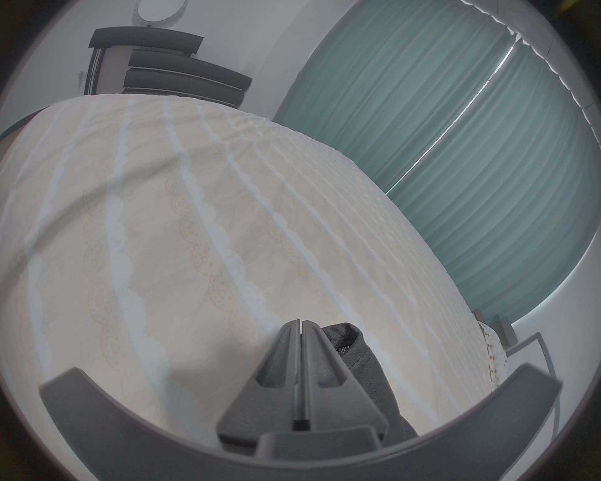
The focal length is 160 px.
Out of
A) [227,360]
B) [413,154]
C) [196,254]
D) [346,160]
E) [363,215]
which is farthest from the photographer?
[413,154]

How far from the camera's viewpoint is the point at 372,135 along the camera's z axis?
3.873 ft

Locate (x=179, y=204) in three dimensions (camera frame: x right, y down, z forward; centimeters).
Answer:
(-10.7, -3.2, 12.3)

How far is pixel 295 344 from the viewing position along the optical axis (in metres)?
0.073

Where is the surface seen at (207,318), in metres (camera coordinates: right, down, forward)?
(-0.059, 0.049, 0.088)

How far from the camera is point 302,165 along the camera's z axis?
1.187 ft

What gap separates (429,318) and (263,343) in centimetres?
34.3

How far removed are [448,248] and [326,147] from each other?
1.198 m

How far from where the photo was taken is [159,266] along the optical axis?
0.088 m

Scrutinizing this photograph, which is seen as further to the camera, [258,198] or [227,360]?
[258,198]

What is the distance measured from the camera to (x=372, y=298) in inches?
7.48

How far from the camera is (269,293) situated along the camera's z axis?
0.124 m

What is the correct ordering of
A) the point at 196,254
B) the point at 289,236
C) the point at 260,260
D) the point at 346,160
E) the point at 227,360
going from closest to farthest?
the point at 227,360 < the point at 196,254 < the point at 260,260 < the point at 289,236 < the point at 346,160

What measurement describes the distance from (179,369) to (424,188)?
1502mm

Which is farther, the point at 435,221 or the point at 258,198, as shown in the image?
the point at 435,221

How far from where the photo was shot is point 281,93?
1537 millimetres

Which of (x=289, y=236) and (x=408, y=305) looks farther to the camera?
(x=408, y=305)

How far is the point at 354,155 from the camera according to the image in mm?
1331

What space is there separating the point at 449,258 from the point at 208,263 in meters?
1.567

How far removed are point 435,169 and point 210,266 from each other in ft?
4.883

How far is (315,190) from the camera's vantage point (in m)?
0.302

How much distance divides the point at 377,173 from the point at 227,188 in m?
1.407

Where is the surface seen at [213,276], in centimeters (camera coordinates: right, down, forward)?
(-6.2, 2.6, 10.7)
